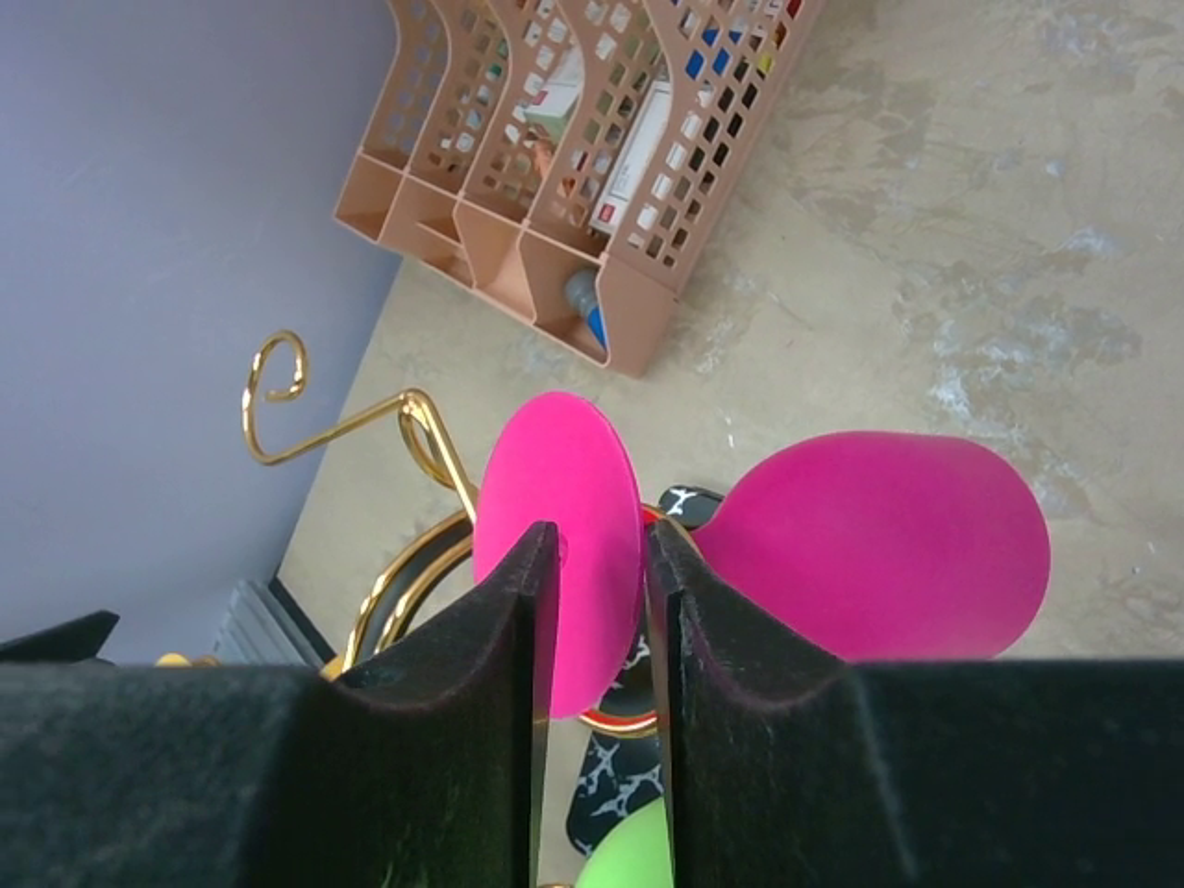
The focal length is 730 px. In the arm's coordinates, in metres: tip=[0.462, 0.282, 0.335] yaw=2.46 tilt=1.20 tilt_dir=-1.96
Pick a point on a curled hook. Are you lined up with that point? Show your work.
Curled hook: at (430, 430)
Spot straight below the gripper: (628, 534)
Gap right in the picture: about -0.086 m
Gap up in the picture: about 0.039 m
Picture right, in the arm's axes = (cos(yaw), sin(yaw)) = (cos(2.46), sin(2.46)) = (-0.777, 0.630)
Picture up, in the arm's axes = (-sin(yaw), cos(yaw)) = (-0.630, -0.777)
Move = gap right * picture right + gap up * picture up = -0.086 * (-0.777, 0.630) + 0.039 * (-0.630, -0.777) = (0.042, -0.084) m
Goal = tip + move = (0.462, 0.282) + (0.042, -0.084) = (0.504, 0.198) m
Length of the move = sqrt(0.042^2 + (-0.084)^2) = 0.094 m
Lined up (within 0.02 m)? 0.094 >= 0.02, so no
